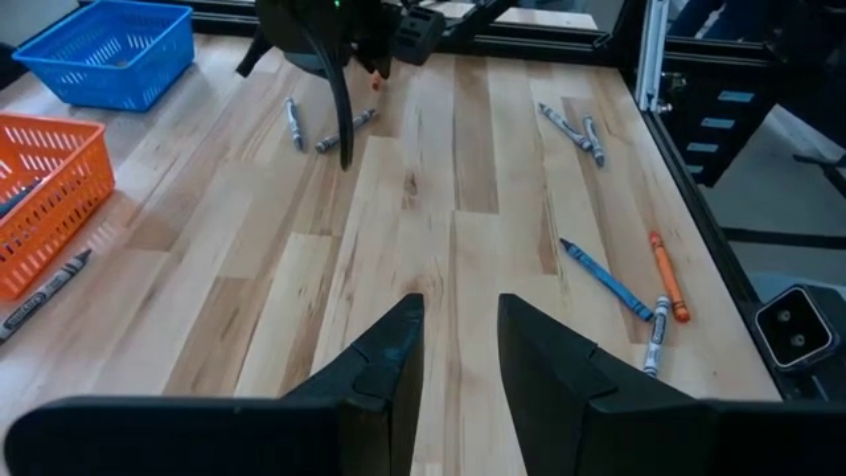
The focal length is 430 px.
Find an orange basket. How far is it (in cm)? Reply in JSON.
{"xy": [54, 151], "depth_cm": 36.2}
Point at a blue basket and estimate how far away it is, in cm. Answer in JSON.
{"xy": [115, 28], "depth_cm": 51.8}
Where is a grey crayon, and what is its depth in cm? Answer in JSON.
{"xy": [74, 265], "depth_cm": 31.6}
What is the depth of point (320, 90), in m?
0.506
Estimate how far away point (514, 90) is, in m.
0.531
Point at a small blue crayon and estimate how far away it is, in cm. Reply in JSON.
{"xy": [632, 303], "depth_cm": 32.3}
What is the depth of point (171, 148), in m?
0.420
